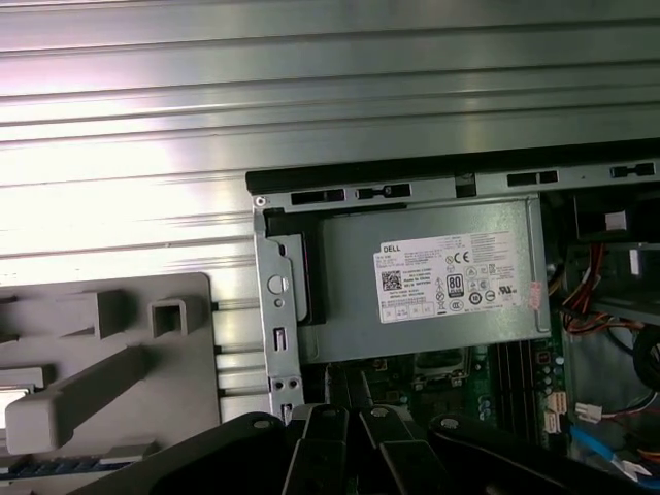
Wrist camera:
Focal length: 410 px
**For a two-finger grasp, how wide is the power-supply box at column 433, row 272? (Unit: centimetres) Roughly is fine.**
8 centimetres or so.

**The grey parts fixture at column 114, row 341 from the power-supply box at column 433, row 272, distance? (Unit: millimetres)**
292 millimetres

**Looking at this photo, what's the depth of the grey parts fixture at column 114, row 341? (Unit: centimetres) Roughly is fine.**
Depth: 36 centimetres.

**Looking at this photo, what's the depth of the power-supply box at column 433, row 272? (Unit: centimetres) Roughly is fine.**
About 22 centimetres.

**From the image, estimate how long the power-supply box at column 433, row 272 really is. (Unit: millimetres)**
It measures roughly 123 millimetres.

